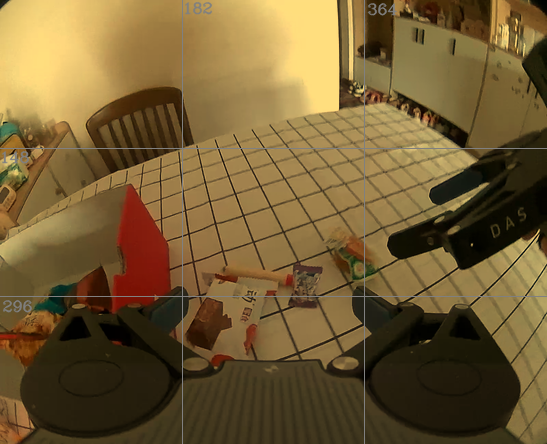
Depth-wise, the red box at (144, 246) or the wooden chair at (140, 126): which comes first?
red box
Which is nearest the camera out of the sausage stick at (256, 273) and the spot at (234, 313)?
spot at (234, 313)
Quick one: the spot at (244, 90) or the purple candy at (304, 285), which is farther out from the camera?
spot at (244, 90)
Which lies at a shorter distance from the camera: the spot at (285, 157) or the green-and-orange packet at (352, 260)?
green-and-orange packet at (352, 260)
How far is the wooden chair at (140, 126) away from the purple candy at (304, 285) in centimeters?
99
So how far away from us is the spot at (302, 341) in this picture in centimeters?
22
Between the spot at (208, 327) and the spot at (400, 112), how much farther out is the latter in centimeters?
30
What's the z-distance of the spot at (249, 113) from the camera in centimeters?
109
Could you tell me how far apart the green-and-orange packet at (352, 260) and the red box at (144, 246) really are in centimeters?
20
